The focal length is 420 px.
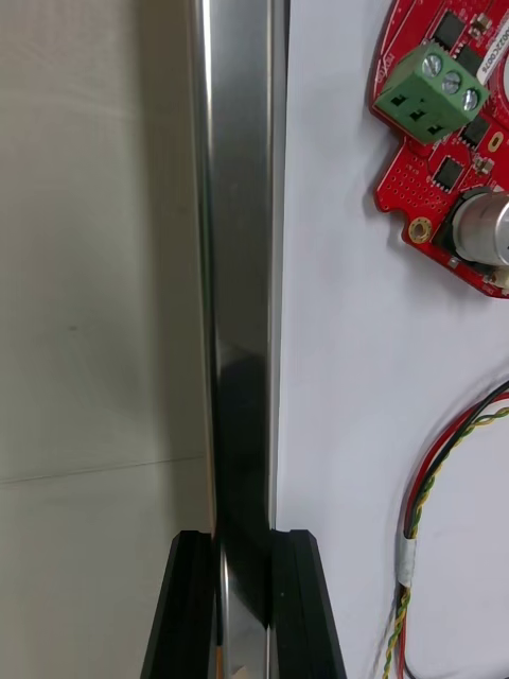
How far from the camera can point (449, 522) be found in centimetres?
16.8

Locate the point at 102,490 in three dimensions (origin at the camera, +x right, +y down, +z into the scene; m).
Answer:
(-0.042, 0.045, 0.123)

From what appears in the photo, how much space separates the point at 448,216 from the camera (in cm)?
11.6

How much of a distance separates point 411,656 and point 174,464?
0.545ft

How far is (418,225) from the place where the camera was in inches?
4.55

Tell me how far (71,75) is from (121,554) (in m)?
0.132

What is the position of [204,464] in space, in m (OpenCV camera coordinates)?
(-0.013, 0.039, 0.129)

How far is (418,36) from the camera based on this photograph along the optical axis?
0.324 ft

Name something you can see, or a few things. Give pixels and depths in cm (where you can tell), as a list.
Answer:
- metal tray (242, 264)
- round red circuit board (451, 138): 10.8 cm

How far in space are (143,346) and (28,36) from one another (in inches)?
2.77

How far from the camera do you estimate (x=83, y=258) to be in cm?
10.0

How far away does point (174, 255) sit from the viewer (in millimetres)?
105

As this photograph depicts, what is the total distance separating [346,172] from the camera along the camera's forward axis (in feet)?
0.356

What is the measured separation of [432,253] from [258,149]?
0.233 ft

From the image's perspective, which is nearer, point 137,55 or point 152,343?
point 137,55

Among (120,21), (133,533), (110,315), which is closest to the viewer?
(120,21)

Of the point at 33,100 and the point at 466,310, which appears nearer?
the point at 33,100

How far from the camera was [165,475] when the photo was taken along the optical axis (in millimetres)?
127
